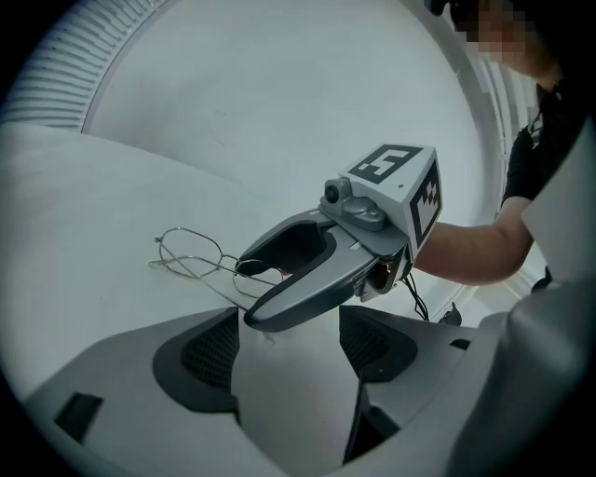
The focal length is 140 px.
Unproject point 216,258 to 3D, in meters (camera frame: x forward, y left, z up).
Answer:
(0.164, 0.103, -0.026)

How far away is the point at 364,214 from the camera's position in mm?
117

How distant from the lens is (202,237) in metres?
0.175

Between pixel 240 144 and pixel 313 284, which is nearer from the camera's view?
pixel 313 284

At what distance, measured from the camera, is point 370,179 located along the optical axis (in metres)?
0.115

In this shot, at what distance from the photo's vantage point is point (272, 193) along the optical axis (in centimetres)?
59.5

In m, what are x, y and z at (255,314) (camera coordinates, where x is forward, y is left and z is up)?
(0.099, 0.032, -0.059)

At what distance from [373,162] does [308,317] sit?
0.157m

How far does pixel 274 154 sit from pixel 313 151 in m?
0.168

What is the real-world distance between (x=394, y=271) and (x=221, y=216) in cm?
28.7

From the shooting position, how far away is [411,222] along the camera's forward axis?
0.096 m

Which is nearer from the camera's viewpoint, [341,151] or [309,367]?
[309,367]

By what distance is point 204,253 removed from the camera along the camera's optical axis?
0.155 m

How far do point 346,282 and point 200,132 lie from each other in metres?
0.728

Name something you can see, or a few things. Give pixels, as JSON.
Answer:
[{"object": "glasses", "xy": [191, 253]}]

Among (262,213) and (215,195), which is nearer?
(215,195)

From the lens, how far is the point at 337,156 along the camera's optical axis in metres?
0.574

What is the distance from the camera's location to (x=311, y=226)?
0.148 m
